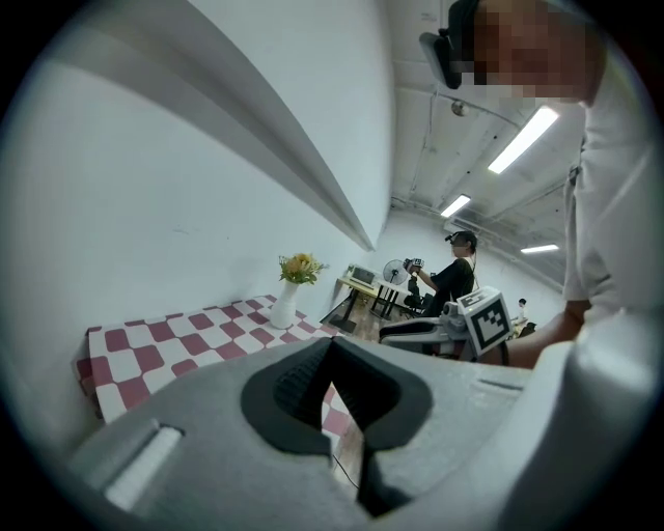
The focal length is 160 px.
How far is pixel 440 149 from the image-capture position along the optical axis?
1927 mm

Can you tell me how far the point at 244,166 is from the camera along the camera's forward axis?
456 millimetres

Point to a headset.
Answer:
(453, 238)

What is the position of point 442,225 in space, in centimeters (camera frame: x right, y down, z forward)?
(327.2, -114.8, 402.6)

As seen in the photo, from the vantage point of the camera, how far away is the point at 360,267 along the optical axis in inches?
93.24

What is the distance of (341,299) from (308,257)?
2589mm

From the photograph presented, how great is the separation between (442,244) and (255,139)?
16.436ft

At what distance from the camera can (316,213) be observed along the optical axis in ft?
3.433

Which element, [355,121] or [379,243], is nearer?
[355,121]

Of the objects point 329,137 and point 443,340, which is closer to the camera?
point 443,340

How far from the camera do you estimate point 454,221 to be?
349.2 cm

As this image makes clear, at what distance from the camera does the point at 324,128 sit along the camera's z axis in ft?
1.688

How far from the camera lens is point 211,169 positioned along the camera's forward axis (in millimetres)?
358

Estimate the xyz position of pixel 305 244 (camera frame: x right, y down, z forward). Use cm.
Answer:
(-18.3, -13.7, 106.1)

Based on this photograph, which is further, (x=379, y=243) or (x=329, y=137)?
(x=379, y=243)

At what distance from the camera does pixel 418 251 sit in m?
4.228

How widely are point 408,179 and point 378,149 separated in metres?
2.173

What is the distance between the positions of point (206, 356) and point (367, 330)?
2.610 metres
